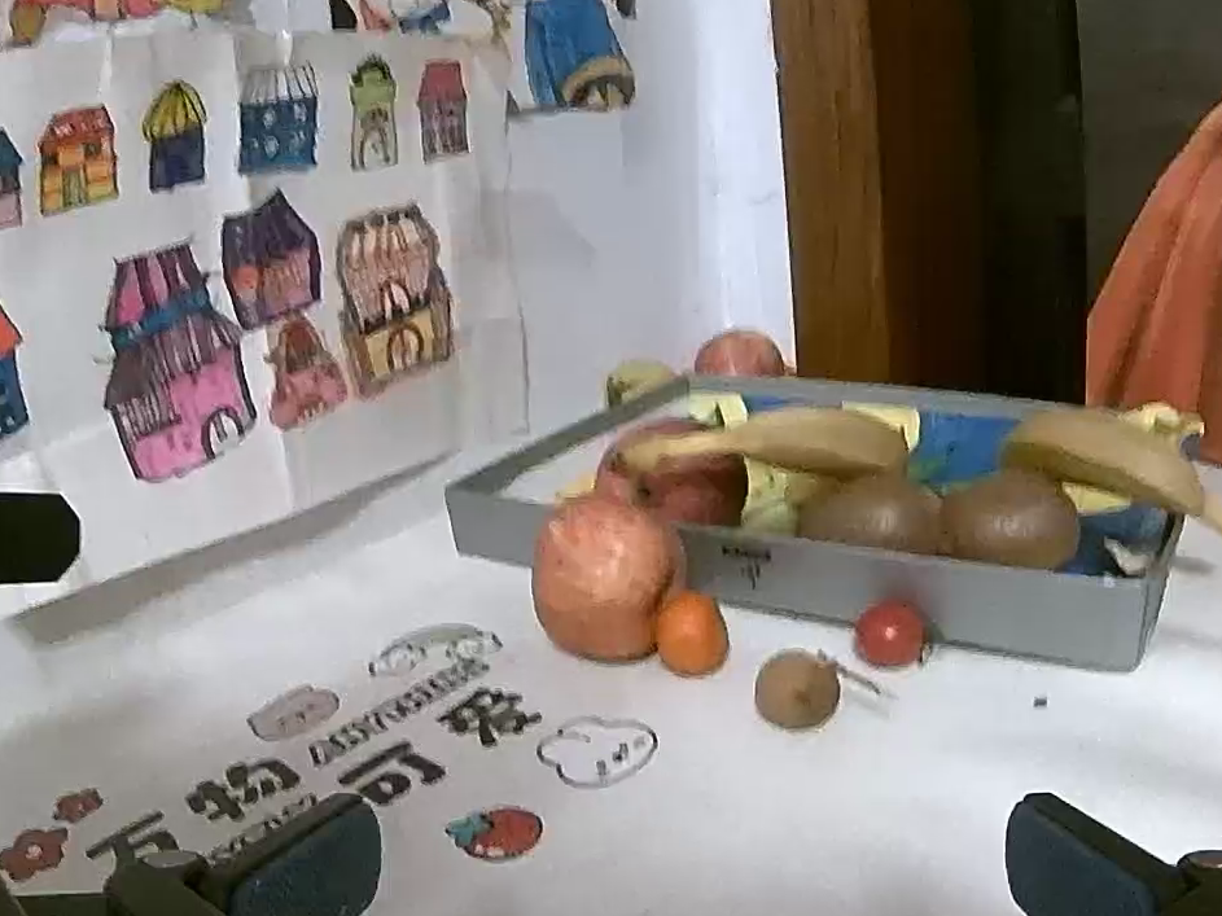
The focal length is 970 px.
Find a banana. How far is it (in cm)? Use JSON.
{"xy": [1073, 445], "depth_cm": 39.1}
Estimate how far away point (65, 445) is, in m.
0.39
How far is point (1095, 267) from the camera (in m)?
0.79
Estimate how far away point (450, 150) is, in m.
0.53
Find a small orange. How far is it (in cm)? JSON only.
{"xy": [692, 638], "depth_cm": 37.0}
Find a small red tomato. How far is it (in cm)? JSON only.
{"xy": [893, 632], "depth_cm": 36.6}
